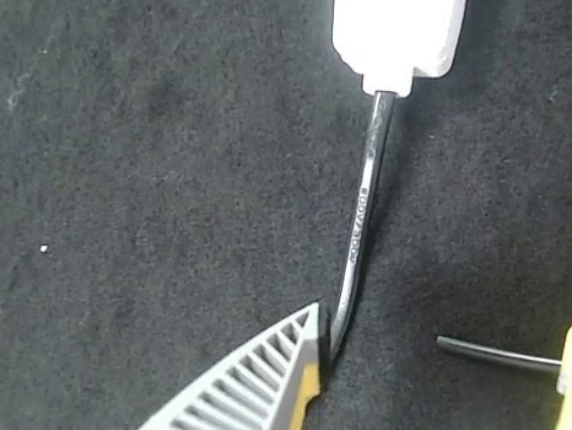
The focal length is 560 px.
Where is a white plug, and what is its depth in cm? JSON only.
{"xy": [399, 3], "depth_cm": 13.4}
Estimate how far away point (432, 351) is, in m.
0.143
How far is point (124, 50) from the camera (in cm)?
17.5
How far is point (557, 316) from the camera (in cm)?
13.6
